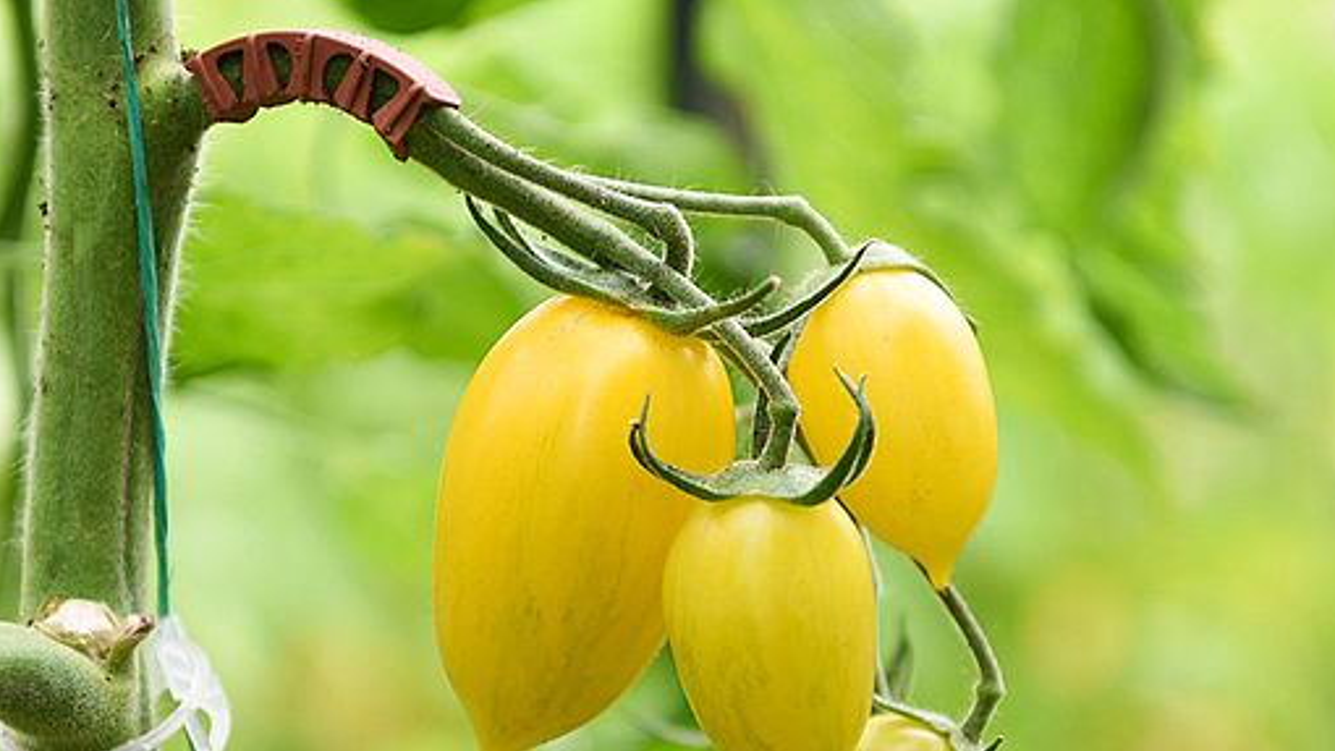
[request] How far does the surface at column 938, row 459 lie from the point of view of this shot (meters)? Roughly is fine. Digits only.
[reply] 0.36
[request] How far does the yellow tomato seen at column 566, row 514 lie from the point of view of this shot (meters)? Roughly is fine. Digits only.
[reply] 0.35
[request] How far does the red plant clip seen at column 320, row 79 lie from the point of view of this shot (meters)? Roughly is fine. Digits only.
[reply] 0.36
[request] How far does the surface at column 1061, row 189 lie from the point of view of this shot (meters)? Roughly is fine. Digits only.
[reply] 0.55
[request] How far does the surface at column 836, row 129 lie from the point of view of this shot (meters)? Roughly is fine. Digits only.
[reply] 0.58
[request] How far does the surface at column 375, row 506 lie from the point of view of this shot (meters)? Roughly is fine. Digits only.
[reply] 0.63
